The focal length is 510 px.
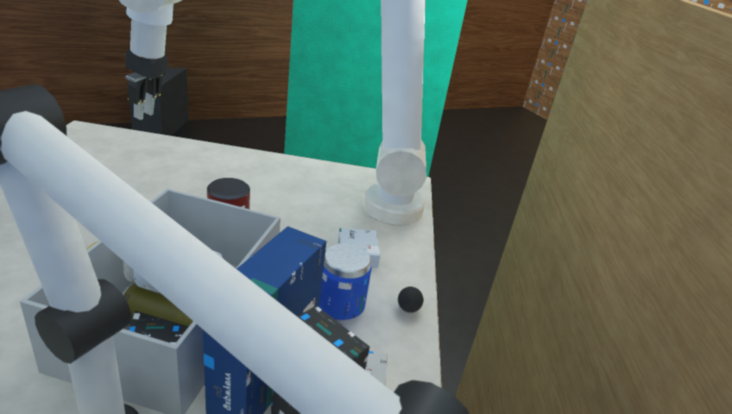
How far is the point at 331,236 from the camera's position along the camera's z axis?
1.007 metres

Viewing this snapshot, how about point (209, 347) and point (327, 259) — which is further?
point (327, 259)

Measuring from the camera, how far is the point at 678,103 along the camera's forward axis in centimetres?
67.5

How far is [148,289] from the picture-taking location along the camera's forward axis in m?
0.710

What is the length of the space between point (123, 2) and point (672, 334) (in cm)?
97.1

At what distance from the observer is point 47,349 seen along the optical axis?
0.628 metres

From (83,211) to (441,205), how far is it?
98.54 inches

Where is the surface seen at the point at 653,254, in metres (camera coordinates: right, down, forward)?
(0.379, 0.062, 0.677)

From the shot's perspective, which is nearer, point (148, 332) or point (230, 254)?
point (148, 332)

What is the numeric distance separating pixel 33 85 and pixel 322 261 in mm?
369

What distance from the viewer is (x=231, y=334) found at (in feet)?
1.012

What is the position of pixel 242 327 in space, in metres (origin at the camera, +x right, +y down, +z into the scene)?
(-0.074, 0.072, 0.307)

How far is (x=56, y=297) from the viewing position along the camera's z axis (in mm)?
452

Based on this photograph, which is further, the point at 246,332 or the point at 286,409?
the point at 286,409

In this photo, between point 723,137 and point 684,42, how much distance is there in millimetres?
179

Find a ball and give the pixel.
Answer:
(410, 299)

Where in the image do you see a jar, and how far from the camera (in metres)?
(345,281), 0.767 metres

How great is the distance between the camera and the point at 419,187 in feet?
3.394

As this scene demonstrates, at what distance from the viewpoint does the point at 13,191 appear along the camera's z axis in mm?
414
